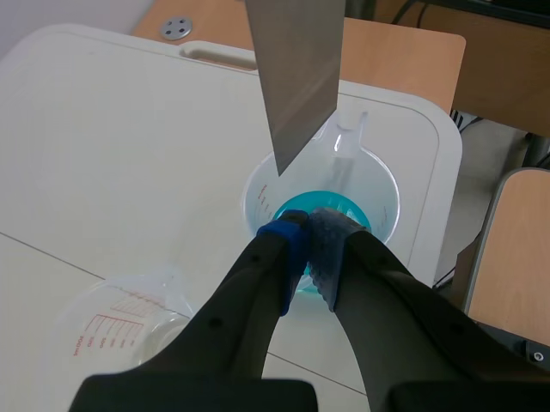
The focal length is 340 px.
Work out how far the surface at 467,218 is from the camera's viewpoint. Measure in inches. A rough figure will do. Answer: 49 in
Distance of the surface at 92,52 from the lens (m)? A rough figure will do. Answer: 0.42 m
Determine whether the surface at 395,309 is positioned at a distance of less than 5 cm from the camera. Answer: No
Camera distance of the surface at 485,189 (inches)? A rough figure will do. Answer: 50 in
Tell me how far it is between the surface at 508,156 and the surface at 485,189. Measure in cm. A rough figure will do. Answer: 18 cm
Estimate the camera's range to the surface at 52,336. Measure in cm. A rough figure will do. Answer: 27 cm
